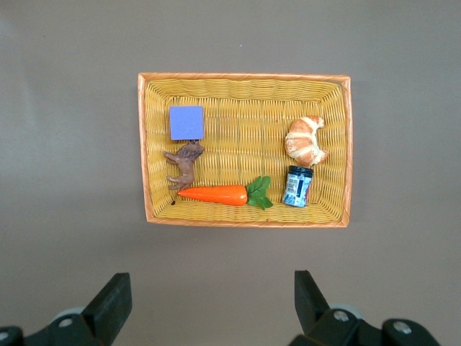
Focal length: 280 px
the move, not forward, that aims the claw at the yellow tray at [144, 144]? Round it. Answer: Correction is 15 cm left and 7 cm up.
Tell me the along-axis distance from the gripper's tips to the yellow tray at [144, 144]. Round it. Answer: The yellow tray at [144, 144] is 37 cm ahead.
